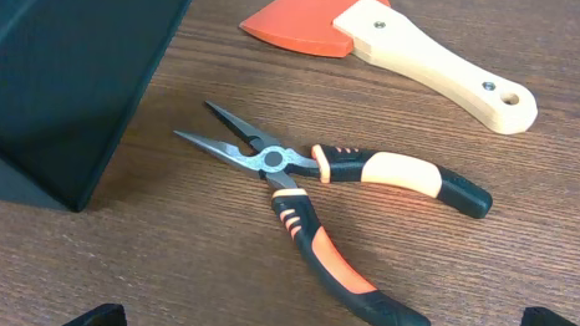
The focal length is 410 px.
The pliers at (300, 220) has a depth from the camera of 7.2 in.
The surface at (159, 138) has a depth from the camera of 9.3 in.
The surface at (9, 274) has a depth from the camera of 7.8 in.
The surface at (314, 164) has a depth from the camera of 8.0 in.
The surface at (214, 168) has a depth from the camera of 8.7 in.
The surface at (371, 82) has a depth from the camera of 9.7 in.
